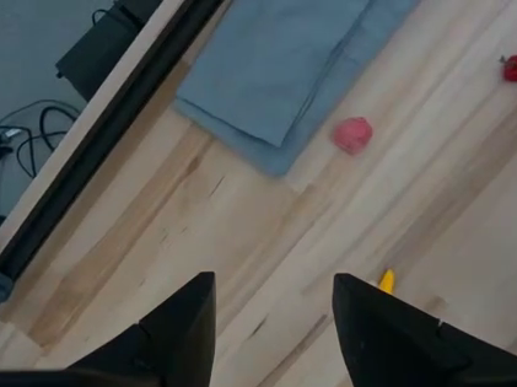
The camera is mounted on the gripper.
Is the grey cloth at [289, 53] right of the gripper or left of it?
right
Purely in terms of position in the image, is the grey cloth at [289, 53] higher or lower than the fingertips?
higher
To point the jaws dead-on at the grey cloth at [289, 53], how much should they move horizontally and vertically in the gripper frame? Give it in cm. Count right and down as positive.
[3.0, -7.6]
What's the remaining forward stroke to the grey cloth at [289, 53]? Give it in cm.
25.4
